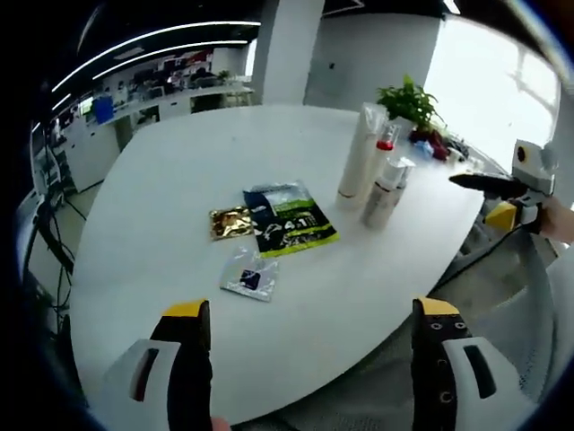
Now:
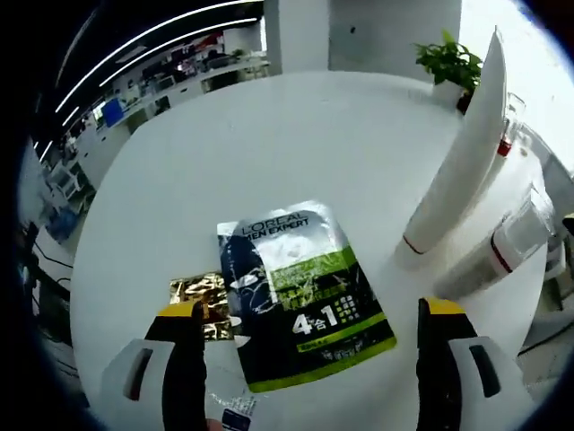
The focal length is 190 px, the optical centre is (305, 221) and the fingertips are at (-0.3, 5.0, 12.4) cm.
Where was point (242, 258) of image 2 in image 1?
[257, 200]
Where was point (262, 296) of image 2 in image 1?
[268, 214]
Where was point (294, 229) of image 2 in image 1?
[284, 190]
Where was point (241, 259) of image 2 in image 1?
[256, 201]
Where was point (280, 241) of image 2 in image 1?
[276, 194]
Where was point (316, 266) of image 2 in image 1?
[295, 204]
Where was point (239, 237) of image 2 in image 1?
[254, 192]
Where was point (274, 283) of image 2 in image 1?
[275, 209]
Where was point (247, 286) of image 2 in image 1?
[260, 211]
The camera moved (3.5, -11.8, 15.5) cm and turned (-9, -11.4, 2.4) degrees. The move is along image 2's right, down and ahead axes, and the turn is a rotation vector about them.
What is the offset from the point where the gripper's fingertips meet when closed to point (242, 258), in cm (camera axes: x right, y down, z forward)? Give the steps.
In image 1: (257, 200)
Lens distortion: small
Without the rotation = (257, 200) rotated by (9, 11.4, -2.4) degrees = (294, 171)
Parallax in y = 171 − 258 = -87 px
Pixels from centre = 171 − 221 = -50 px
Depth = (focal length × move down − pixels from centre × move ahead) / parallax = (190 × (-11.8) − (-50) × 15.5) / (-87) = (-2242 − (-775)) / (-87) = -1467 / (-87) = 16.9 cm
Right of the camera ≈ -5.9 cm
Down from the camera ≈ 3.4 cm
Offset = (right, down, depth) − fingertips = (-5.9, 3.4, 16.9) − (-0.3, 5.0, 12.4) = (-5.6, -1.6, 4.5) cm
Between the fingers? no
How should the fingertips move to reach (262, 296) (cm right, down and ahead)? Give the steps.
In image 1: (268, 214)
Lens distortion: small
Without the rotation = (268, 214) rotated by (9, 11.4, -2.4) degrees = (305, 185)
Parallax in y = 185 − 296 = -111 px
Pixels from centre = 185 − 221 = -36 px
Depth = (focal length × move down − pixels from centre × move ahead) / parallax = (190 × (-11.8) − (-36) × 15.5) / (-111) = (-2242 − (-558)) / (-111) = -1684 / (-111) = 15.2 cm
Right of the camera ≈ -3.7 cm
Down from the camera ≈ 6.5 cm
Offset = (right, down, depth) − fingertips = (-3.7, 6.5, 15.2) − (-0.3, 5.0, 12.4) = (-3.4, 1.5, 2.8) cm
Between the fingers? no
